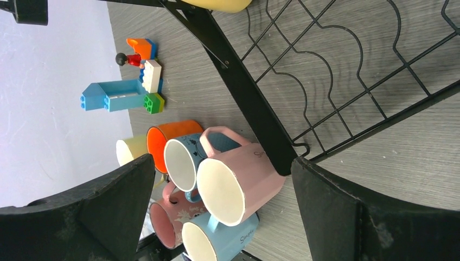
[request] The dish rack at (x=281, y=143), left or right of the fingertips, and how much? No need to be exact.
[reply] Right: 7 cm
[request] Give the lateral move that would center the gripper on the pink cup at (x=240, y=181). No need to be exact.
[reply] Right: 2 cm
[request] What forward advance puts the fingertips level with the dish rack? No need to be exact.
[reply] 9 cm
